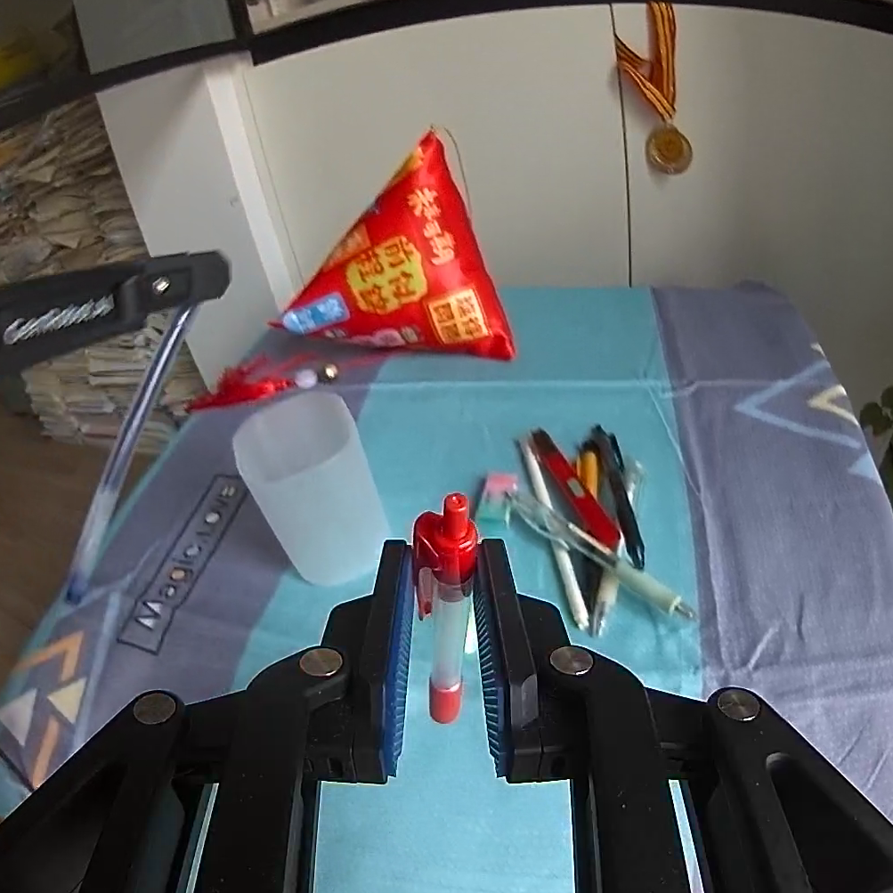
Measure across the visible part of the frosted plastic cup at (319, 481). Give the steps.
True size ≈ 6.4 cm
Edges: (262, 513), (366, 455)
Size in the image = sqrt((366 - 262)^2 + (513 - 455)^2) = 119 px
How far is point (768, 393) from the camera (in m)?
0.376
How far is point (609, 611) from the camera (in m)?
0.274
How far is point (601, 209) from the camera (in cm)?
68.6
